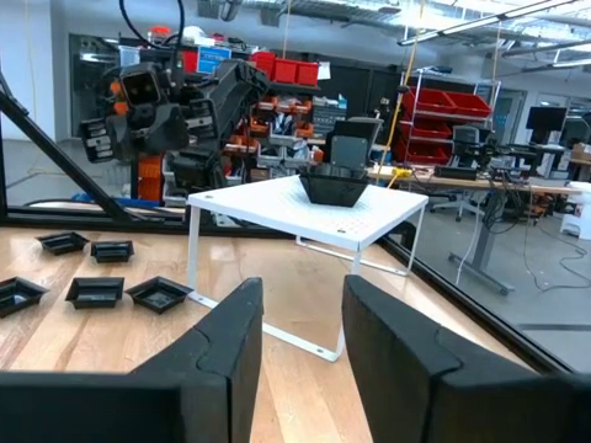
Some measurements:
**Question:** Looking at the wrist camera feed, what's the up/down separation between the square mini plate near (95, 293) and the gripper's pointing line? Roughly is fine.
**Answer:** You need 194 millimeters down.

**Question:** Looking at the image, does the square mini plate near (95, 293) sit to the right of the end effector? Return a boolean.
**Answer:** false

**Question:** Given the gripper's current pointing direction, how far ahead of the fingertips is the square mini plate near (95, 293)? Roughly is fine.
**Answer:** About 325 millimeters along the axis.

